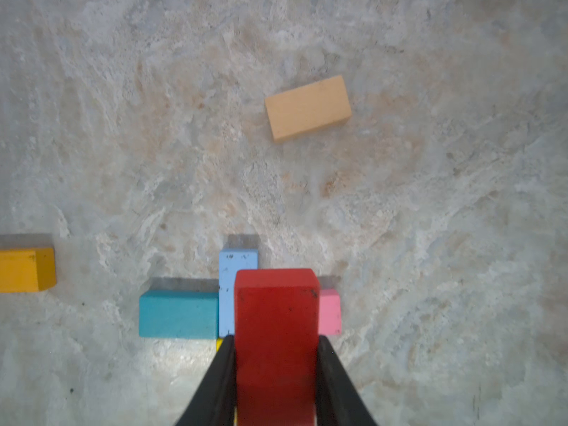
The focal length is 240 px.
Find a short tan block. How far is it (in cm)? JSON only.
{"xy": [308, 108], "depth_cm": 17.5}
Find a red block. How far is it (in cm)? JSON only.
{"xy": [275, 332], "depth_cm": 8.1}
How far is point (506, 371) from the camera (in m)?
0.198
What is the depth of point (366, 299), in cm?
19.5
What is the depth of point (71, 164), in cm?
18.7
